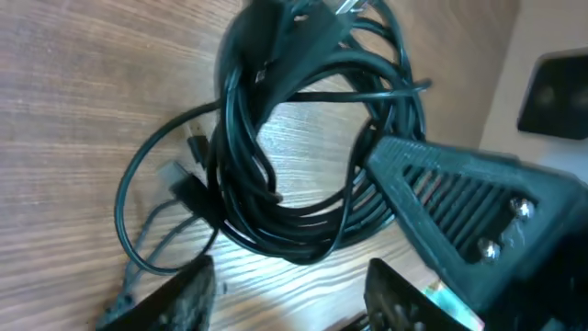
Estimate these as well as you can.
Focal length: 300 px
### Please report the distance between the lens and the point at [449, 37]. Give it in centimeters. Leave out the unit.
44.1

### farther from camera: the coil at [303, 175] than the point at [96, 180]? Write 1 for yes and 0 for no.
1

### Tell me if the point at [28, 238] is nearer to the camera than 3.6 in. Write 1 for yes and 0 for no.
0

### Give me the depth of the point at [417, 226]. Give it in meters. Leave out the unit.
0.119

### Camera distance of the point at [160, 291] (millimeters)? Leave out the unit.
69

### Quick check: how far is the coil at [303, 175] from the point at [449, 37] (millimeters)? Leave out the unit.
336

